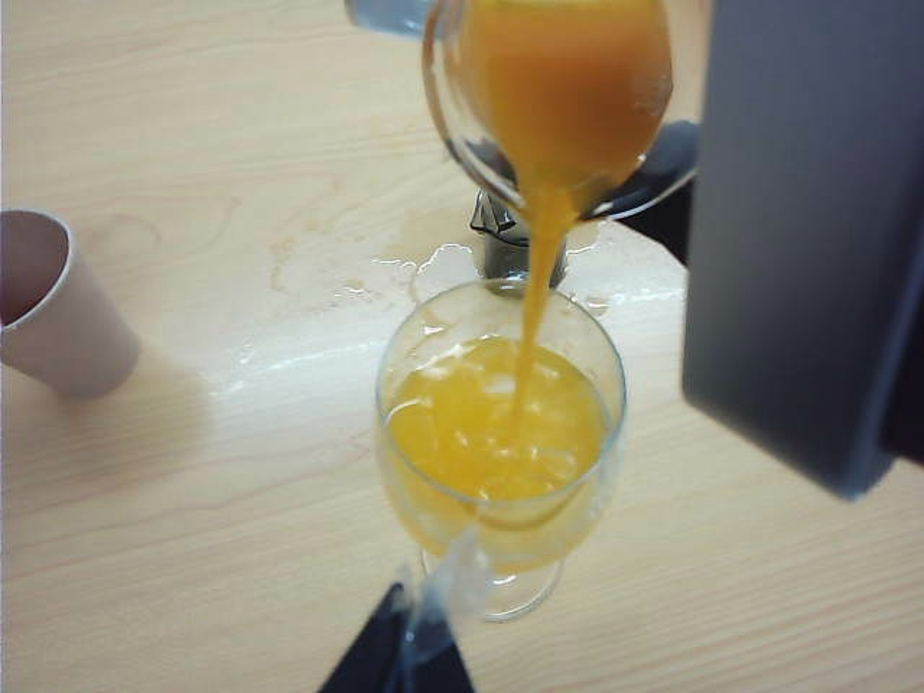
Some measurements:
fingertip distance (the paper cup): 0.298 m
